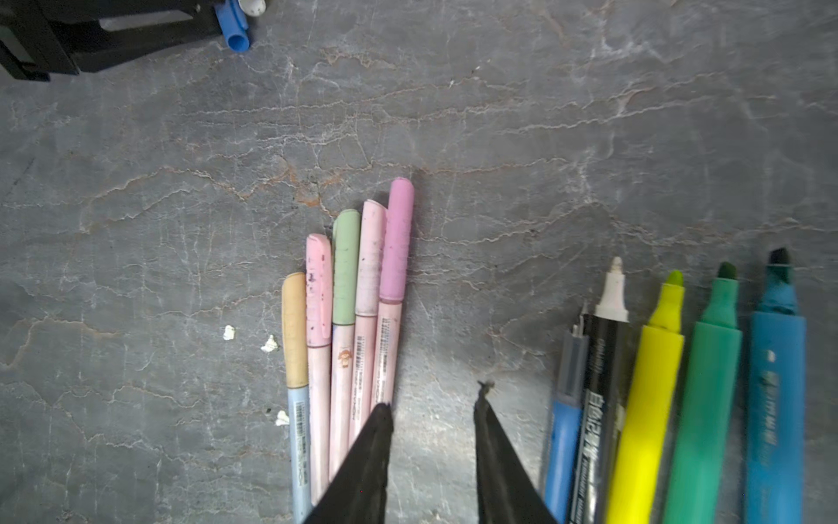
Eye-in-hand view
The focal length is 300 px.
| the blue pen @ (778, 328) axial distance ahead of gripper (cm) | 3.2 |
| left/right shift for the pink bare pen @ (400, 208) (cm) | left by 1.3 |
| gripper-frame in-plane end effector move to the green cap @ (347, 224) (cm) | left by 4.2, then up by 2.8 |
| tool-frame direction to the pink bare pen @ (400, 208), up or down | up |
